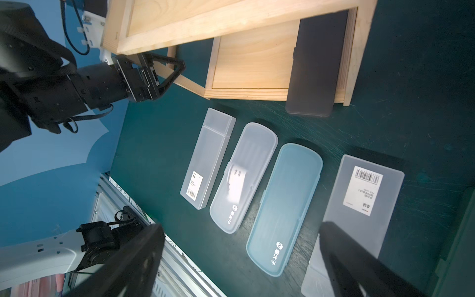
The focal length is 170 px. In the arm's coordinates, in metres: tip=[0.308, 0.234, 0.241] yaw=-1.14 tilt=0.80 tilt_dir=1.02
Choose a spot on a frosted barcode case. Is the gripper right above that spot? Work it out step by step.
Frosted barcode case: at (218, 124)
Going straight down, the gripper lands at: (301, 195)
Offset right in the image ≈ -0.172 m
Offset up in the image ≈ 0.135 m
Image right, in the arm's axes = (cos(yaw), sin(yaw)) = (cos(-1.14), sin(-1.14)) = (0.418, -0.909)
Image up, in the arm's axes = (-sin(yaw), cos(yaw)) = (0.909, 0.418)
Move = offset right × image right + offset up × image up = -0.172 × (0.418, -0.909) + 0.135 × (0.909, 0.418) = (0.051, 0.213) m
Target = tip + move = (0.308, 0.234) + (0.051, 0.213) = (0.359, 0.447) m
Length of the move = √(0.051² + 0.213²) = 0.219 m
Lined up (within 0.02 m)? 0.219 ≥ 0.02, so no
